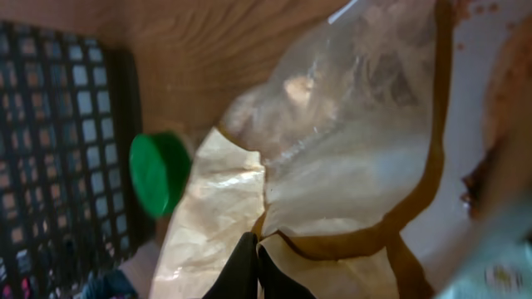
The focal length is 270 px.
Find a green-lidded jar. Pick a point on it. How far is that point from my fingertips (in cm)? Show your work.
Where the fingertips would meet: pixel (263, 247), depth: about 9.5 cm
Green-lidded jar: pixel (160, 158), depth: about 19.0 cm
Ahead = object depth - fingertip depth = 19.0 - 9.5 = 9.5 cm
Right of the fingertips: about -7.3 cm
Down from the fingertips: about -2.8 cm
Straight-line distance = sqrt(ahead^2 + right^2 + down^2) = sqrt(9.5^2 + (-7.3)^2 + (-2.8)^2) = 12.3 cm
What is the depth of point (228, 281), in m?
0.062
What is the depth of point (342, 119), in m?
0.171
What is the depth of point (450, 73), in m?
0.130
